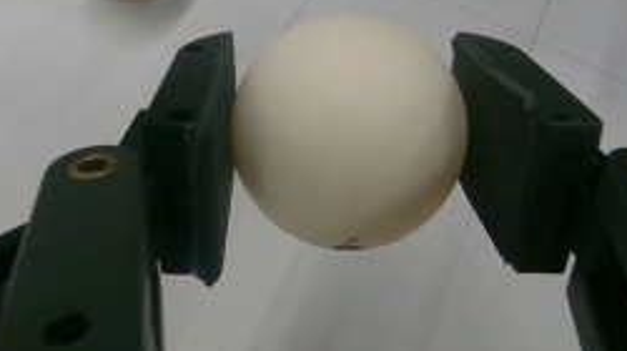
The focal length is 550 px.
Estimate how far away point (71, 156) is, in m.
0.080
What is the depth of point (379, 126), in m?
0.091
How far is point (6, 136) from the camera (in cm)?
18.1
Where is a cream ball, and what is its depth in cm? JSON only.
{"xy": [349, 131], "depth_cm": 9.1}
